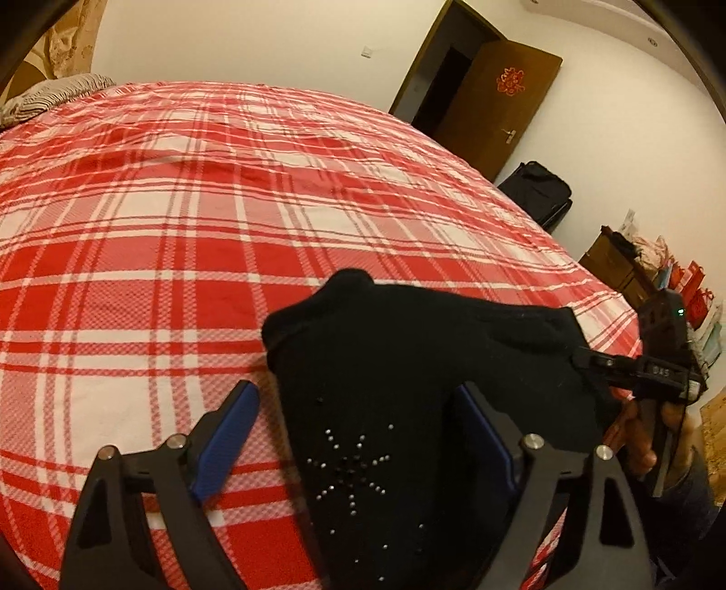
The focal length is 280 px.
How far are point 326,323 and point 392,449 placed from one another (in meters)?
0.055

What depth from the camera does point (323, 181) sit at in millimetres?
293

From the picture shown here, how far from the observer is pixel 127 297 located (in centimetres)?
10.9

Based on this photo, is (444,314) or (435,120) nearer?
(444,314)

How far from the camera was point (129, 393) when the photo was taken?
83mm

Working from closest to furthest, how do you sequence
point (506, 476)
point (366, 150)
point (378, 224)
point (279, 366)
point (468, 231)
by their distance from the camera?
1. point (506, 476)
2. point (279, 366)
3. point (378, 224)
4. point (468, 231)
5. point (366, 150)

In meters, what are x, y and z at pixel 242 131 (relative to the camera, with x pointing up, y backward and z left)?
(0.274, -0.339, 0.173)

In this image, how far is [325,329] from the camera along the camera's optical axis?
4.26 inches

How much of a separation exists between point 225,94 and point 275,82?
4.768 ft

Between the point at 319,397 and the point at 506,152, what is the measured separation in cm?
273.9

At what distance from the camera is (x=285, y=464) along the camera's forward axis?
9.8 centimetres

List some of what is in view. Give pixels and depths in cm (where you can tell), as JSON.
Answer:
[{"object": "dresser", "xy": [613, 268]}, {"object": "red plaid bed", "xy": [182, 204], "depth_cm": 17.3}, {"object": "black bag", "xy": [536, 191], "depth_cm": 177.7}, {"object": "wooden door", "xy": [495, 95], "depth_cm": 181.8}, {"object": "black pants", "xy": [409, 377], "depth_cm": 10.7}]

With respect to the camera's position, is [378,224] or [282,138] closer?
[378,224]

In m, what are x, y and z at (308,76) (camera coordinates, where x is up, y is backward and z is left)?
(1.782, -1.550, 0.352)

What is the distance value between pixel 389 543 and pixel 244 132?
1.570 feet

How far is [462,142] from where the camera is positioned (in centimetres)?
231.4

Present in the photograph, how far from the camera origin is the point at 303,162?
1.046ft

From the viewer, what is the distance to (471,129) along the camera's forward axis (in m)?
2.174
